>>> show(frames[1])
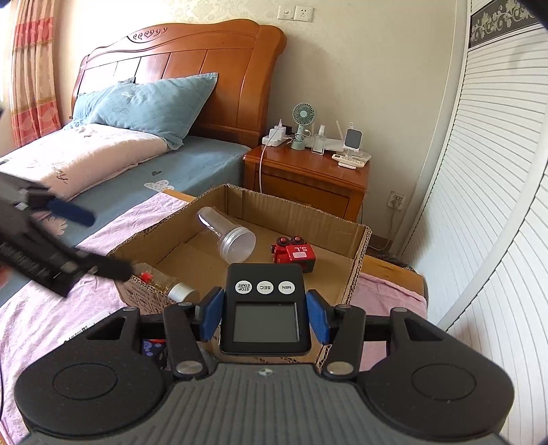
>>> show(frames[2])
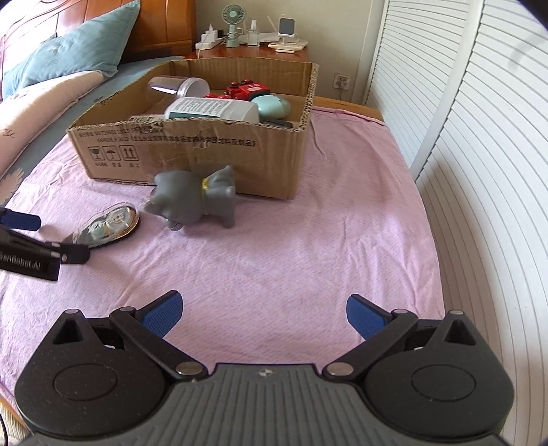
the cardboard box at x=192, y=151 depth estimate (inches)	8.1
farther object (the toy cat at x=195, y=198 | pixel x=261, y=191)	pixel x=261, y=191
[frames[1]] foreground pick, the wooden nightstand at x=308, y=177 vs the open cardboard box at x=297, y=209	open cardboard box
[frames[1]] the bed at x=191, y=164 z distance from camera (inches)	35.0
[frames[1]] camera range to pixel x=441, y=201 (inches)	34.1
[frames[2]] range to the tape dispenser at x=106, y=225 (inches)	8.1
